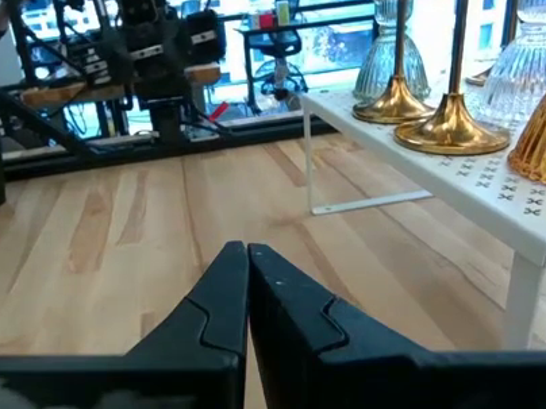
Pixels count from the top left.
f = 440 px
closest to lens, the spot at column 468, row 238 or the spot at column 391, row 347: The spot at column 391, row 347.
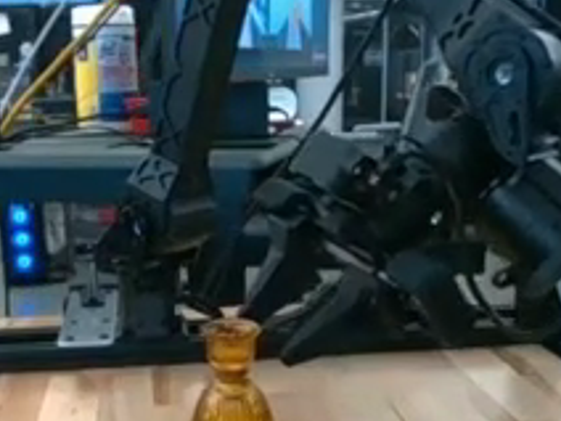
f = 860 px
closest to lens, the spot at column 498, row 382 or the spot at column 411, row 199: The spot at column 411, row 199.
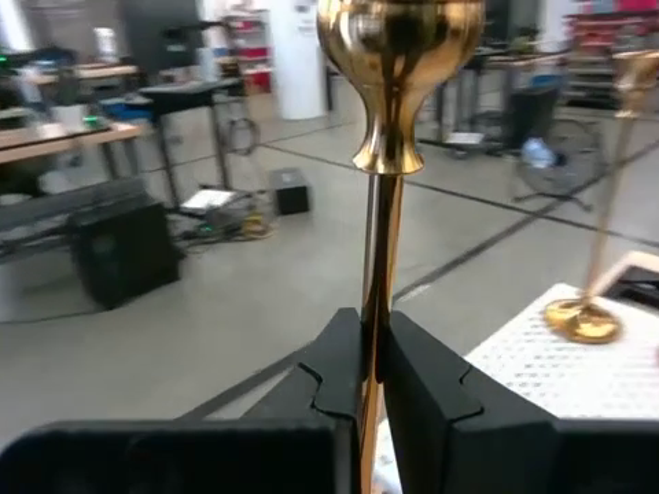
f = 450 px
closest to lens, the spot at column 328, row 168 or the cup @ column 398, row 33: The cup @ column 398, row 33.
